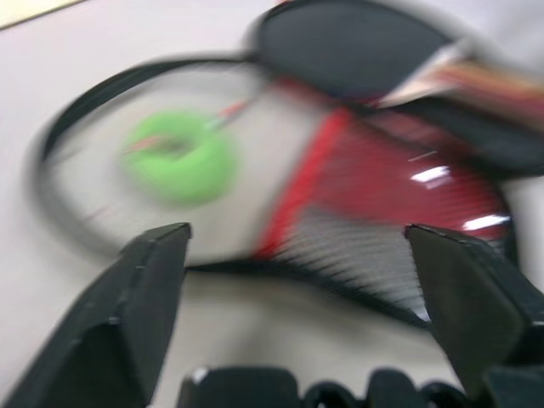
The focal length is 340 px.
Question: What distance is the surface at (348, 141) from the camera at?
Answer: 0.206 meters from the camera.

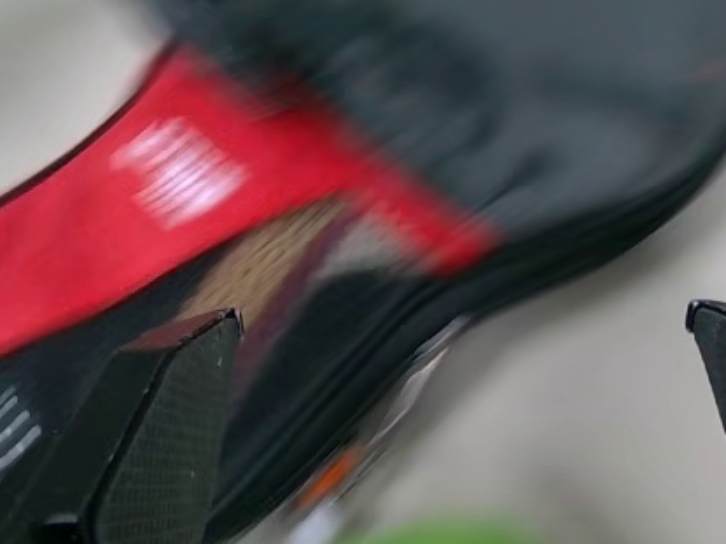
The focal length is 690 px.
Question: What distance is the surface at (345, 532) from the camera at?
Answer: 0.182 meters from the camera.

